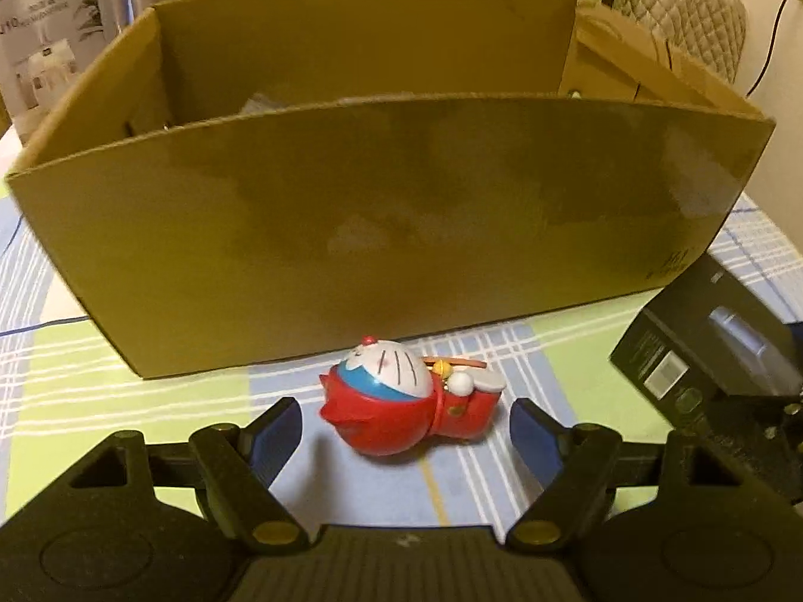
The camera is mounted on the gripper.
Tell me the distance between the camera and the toy. (in cm) Digits only. Answer: 15.1
How long is the toy, measured along its longest visible side? (in cm) Digits only. Answer: 6.6
What is the depth value of the cardboard box at (434, 179)? (in cm) Digits only. Answer: 14.1
Measure the width of the toy from the image. (in cm) Digits only. Answer: 3.7
